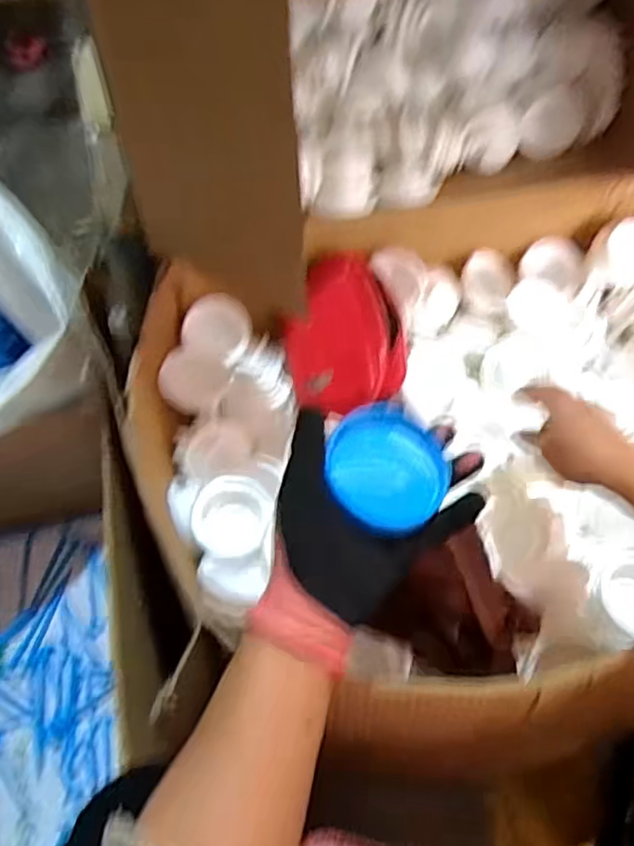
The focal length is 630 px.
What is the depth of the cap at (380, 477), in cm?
41.0
